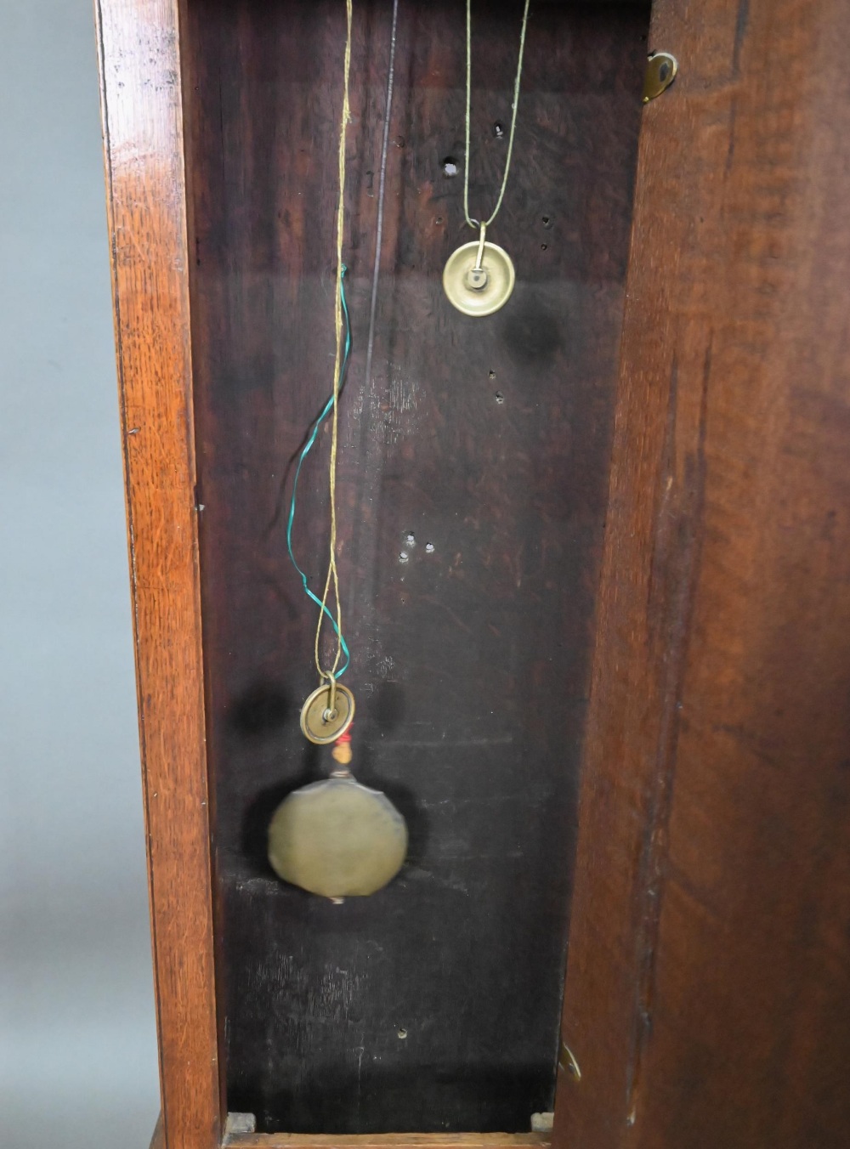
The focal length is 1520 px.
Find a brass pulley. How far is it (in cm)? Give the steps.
Pixel: (479, 277)
Edges: (471, 314), (484, 225)
Size in pixels = √((484 − 471)² + (314 − 225)²) = 90 px
Real size ≈ 6.5 cm
Distance = focal length × real size ÷ size in pixels = 1520 × 6.5 ÷ 90 = 109.8 cm
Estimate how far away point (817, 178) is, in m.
0.902
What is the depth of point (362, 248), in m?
1.182
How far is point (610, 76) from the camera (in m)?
1.153
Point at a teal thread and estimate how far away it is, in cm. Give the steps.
Pixel: (303, 456)
Edges: (337, 677), (345, 267)
Size in pixels = √((345 − 337)² + (677 − 267)²) = 410 px
Real size ≈ 32.4 cm
Distance = focal length × real size ÷ size in pixels = 1520 × 32.4 ÷ 410 = 120.1 cm
